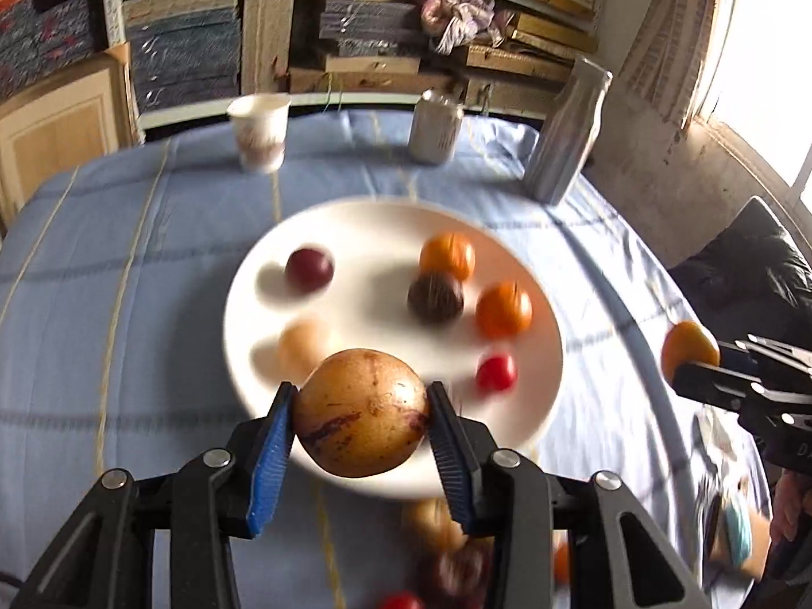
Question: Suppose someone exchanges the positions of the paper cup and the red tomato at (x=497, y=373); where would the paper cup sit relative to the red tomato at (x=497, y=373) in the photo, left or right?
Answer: Right.

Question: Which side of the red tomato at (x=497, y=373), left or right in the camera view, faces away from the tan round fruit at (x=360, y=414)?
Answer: Right.

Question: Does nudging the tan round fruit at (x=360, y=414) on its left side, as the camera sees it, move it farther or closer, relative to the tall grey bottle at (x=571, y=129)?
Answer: Closer.

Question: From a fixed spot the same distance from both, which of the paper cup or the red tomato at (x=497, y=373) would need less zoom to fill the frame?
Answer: The paper cup.

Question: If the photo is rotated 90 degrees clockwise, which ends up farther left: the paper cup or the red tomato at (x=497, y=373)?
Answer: The red tomato.

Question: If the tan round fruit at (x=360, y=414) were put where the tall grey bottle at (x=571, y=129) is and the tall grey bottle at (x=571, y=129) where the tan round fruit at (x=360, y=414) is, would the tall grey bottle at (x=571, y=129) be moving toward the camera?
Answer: Yes.

